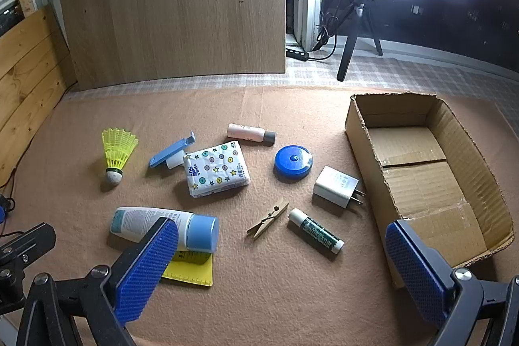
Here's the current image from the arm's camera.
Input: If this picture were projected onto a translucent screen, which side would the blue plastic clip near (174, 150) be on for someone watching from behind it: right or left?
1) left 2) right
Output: 2
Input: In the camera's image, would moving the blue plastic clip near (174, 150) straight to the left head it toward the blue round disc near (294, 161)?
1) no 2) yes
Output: 1
